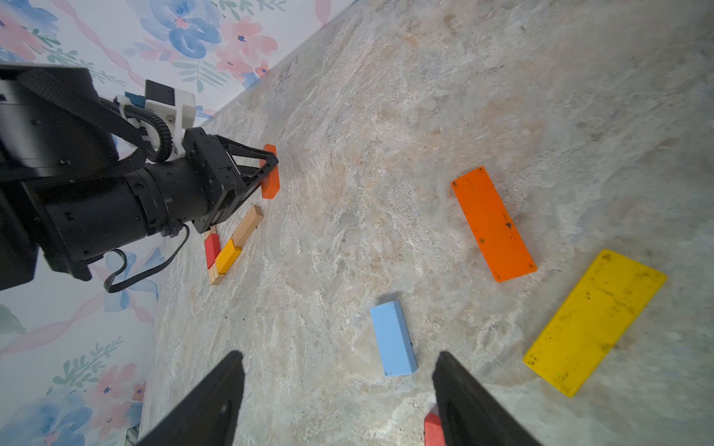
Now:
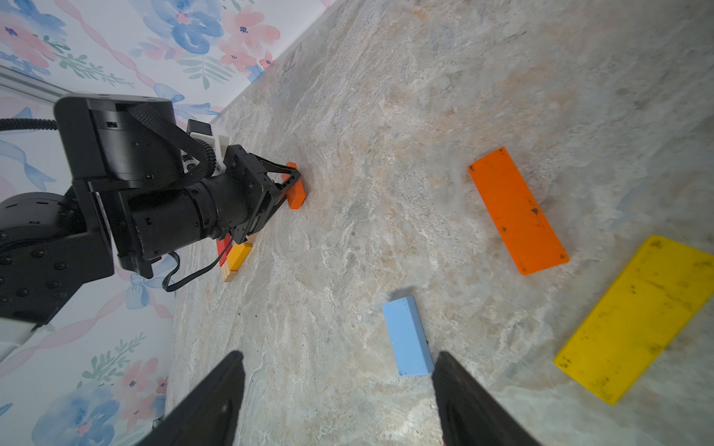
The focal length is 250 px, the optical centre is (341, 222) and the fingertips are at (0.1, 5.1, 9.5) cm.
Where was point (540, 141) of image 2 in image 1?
[514, 162]
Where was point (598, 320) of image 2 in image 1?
[559, 323]
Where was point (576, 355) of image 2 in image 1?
[541, 354]
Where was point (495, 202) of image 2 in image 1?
[474, 215]
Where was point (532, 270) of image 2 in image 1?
[505, 278]
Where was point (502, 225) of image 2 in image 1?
[480, 237]
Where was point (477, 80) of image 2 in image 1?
[461, 104]
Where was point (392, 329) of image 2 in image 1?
[378, 331]
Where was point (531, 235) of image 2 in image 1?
[505, 246]
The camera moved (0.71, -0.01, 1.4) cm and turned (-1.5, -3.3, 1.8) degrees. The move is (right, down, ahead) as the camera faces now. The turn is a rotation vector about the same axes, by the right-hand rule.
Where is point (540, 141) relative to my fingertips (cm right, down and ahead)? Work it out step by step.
In image 1: (514, 162)
Lens distortion: small
With the camera's turn undone = (514, 162) rotated by (1.5, 3.3, -1.8) degrees = (535, 146)
Disparity in x = 535 - 540 = -5 px, too small to triangulate
Estimated depth ≈ 19.4 cm
Right of the camera ≈ 15.5 cm
Down from the camera ≈ -5.9 cm
From the fingertips = (right, down, depth) - fingertips = (15.5, -5.9, 19.4) - (0.1, 5.1, 9.5) = (15.4, -11.0, 9.9) cm
Would closing now pinch that exact spot? no
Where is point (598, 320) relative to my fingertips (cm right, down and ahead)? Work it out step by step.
In image 1: (559, 323)
Lens distortion: small, but non-square pixels can throw off triangulation
Estimated depth ≈ 15.2 cm
Right of the camera ≈ 15.7 cm
Down from the camera ≈ 5.6 cm
From the fingertips = (right, down, depth) - fingertips = (15.7, 5.6, 15.2) - (0.1, 5.1, 9.5) = (15.6, 0.5, 5.7) cm
Would closing now pinch that exact spot? no
